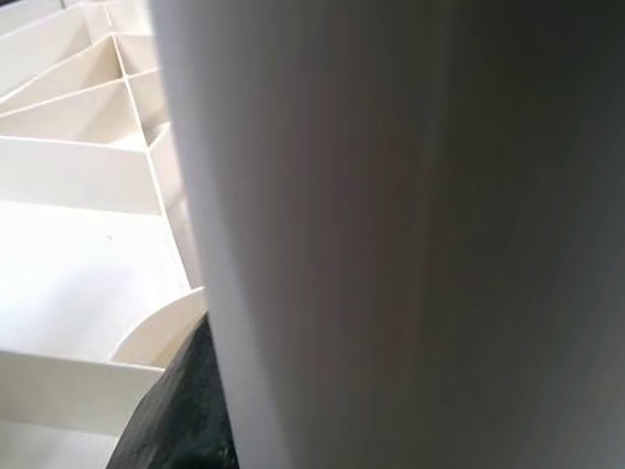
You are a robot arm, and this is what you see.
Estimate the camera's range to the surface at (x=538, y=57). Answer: 4.1 centimetres
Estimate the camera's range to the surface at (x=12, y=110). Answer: 29.0 centimetres
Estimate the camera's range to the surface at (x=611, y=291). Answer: 5.0 centimetres
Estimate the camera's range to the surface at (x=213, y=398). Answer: 6.3 centimetres
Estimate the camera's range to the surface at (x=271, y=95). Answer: 4.7 centimetres
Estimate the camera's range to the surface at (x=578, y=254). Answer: 4.8 centimetres
